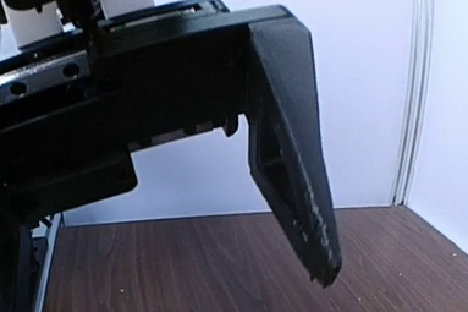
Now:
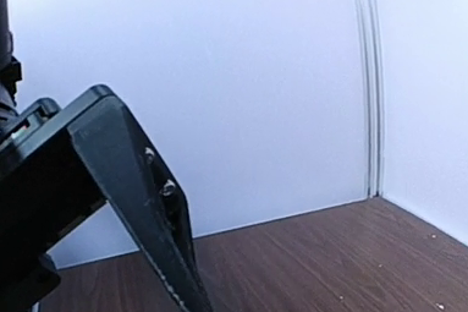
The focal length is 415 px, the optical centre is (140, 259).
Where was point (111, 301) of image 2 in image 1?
[127, 266]
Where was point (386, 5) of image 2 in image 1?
[443, 18]
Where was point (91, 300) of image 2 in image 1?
[106, 261]
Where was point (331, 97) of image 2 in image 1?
[374, 98]
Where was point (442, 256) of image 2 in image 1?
[461, 276]
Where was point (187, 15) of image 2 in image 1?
out of view
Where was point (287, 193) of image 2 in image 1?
hidden
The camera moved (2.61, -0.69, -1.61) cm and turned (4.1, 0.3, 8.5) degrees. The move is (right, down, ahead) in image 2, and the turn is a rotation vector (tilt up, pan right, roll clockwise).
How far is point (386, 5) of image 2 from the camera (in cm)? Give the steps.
In image 1: (443, 18)
Lens distortion: too large to triangulate
Depth ≈ 59.6 cm
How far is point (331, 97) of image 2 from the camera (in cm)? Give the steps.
In image 1: (374, 98)
Lens distortion: too large to triangulate
Depth ≈ 72.6 cm
